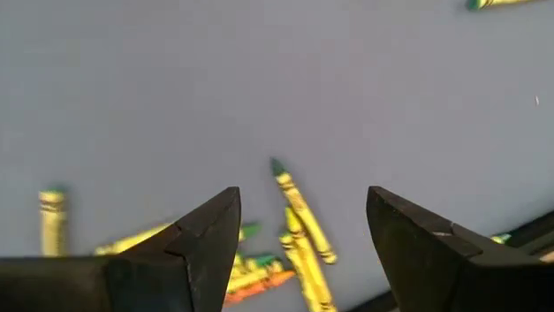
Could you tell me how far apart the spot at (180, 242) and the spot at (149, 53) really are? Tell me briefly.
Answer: Close to 14.3 cm.
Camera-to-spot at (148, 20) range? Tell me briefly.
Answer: About 16.7 cm.
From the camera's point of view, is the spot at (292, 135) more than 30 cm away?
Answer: no
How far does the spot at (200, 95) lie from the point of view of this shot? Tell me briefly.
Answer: 18.0 cm from the camera.
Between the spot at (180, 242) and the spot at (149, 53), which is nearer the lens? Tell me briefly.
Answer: It looks like the spot at (180, 242) is nearer.
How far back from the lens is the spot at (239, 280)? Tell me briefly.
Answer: 20.2 cm or so.
